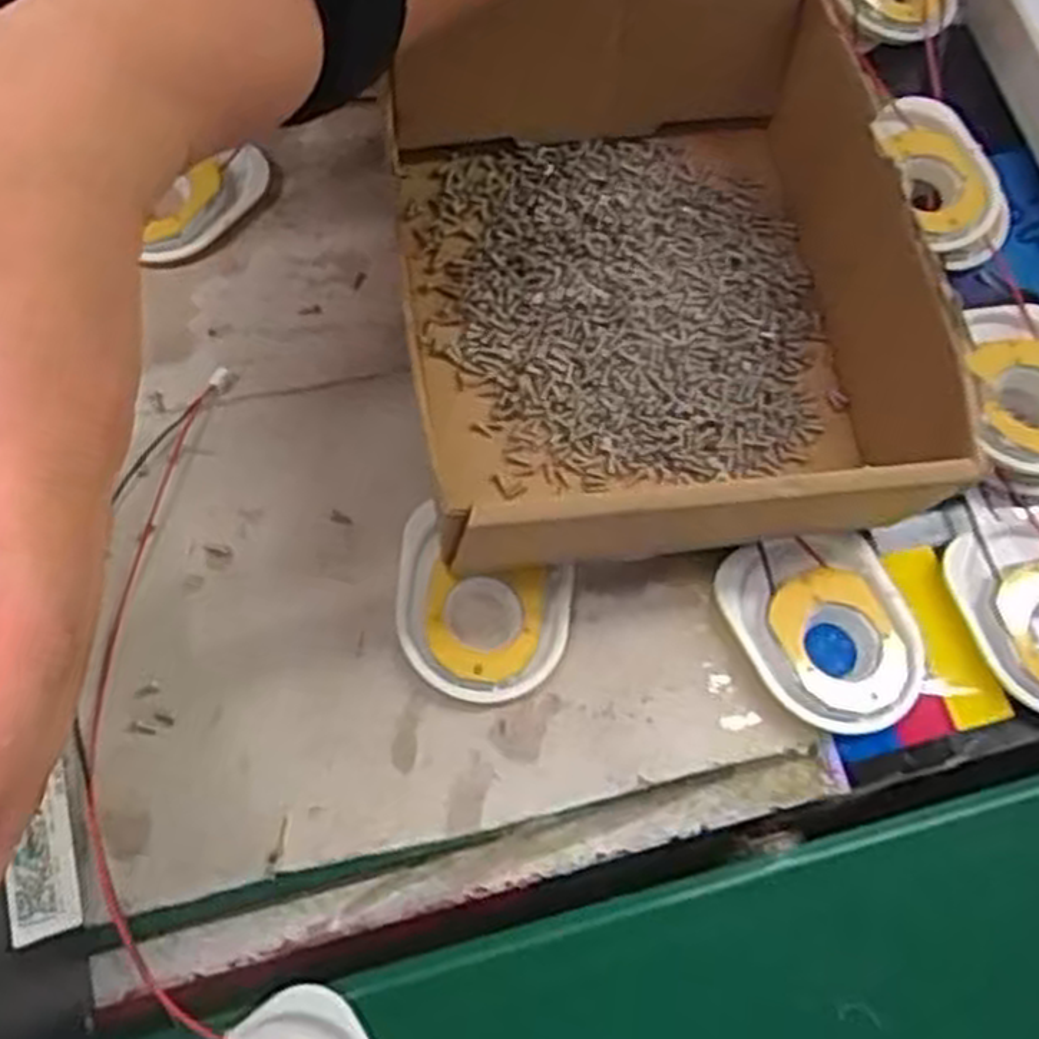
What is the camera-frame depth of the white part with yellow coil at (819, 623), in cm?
30.5
